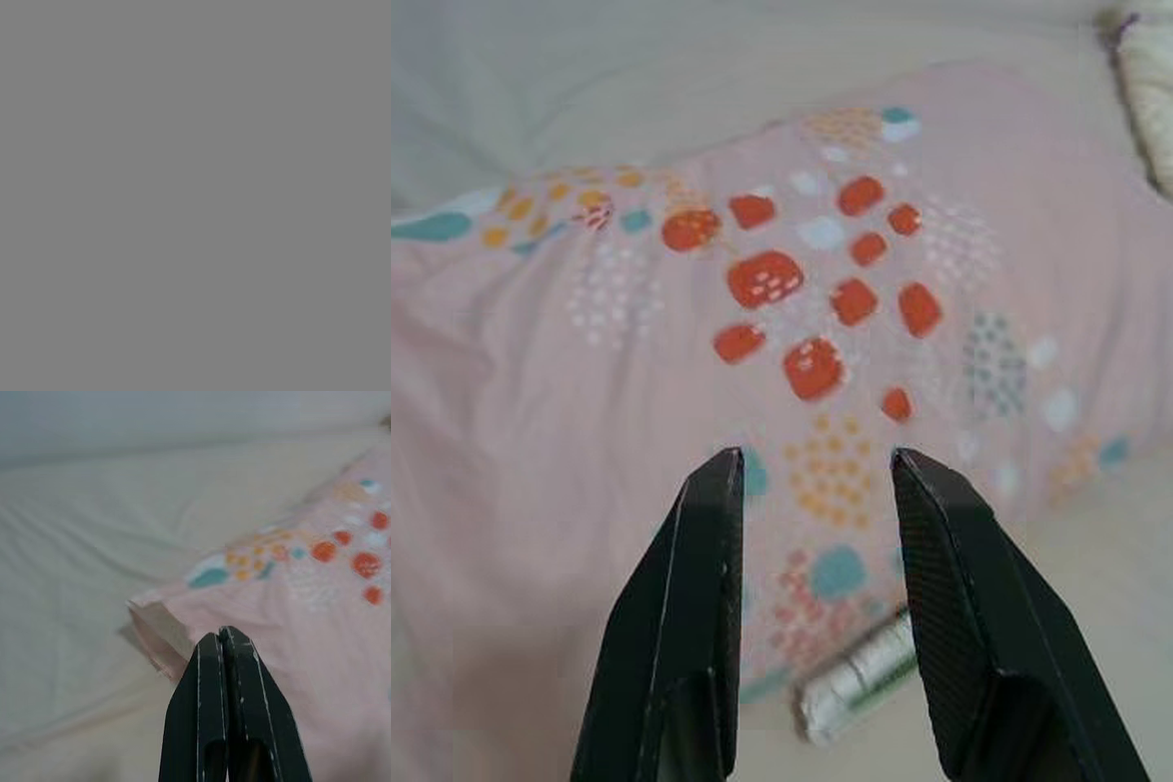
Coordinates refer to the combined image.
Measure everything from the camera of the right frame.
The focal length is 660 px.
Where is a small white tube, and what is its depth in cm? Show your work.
Location: (859, 671)
Opposite edges: (844, 657), (876, 700)
Apparent span = √((876 - 844)² + (700 - 657)²) = 54 px
Real span ≈ 3.1 cm
Distance = focal length × real span / apparent span = 660 × 3.1 / 54 = 37.9 cm
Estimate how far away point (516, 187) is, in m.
0.405
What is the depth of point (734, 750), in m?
0.081
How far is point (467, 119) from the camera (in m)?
0.621
